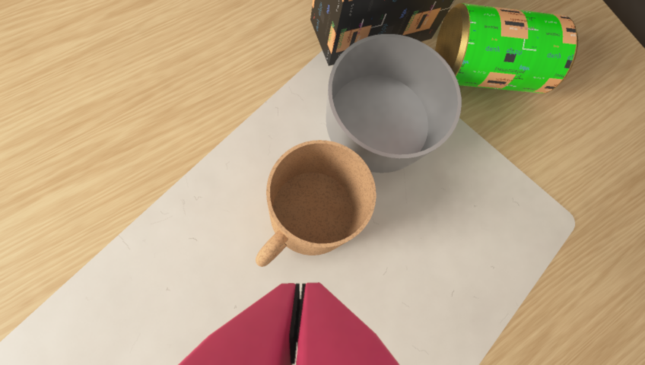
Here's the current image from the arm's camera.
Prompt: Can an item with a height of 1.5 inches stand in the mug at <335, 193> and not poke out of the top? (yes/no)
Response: yes

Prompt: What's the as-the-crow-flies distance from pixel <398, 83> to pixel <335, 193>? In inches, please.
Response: roughly 5.3 inches

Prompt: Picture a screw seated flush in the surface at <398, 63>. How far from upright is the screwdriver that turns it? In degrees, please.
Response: roughly 85°

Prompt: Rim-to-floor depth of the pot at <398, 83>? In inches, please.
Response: roughly 2.2 inches

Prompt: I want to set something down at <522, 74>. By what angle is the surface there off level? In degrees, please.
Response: roughly 68°

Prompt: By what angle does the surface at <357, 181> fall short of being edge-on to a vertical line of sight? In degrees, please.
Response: roughly 1°

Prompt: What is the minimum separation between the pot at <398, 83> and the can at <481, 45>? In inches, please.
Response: roughly 0.5 inches

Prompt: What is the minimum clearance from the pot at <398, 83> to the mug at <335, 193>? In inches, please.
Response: roughly 0.6 inches

